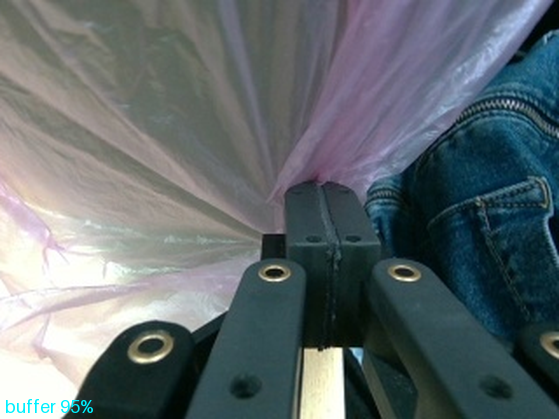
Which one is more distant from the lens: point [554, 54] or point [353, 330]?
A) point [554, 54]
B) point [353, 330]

A

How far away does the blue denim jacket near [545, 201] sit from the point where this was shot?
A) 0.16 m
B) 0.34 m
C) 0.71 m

A

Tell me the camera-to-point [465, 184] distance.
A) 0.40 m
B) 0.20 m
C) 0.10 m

B

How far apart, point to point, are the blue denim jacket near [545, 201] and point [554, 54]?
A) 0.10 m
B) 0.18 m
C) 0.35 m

A

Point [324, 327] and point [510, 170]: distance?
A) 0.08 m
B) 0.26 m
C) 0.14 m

C

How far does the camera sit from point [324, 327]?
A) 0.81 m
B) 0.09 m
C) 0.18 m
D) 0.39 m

B

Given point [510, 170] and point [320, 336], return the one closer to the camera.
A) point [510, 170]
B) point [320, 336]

B

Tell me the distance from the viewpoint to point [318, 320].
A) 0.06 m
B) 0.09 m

B

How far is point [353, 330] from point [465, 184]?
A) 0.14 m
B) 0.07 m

A

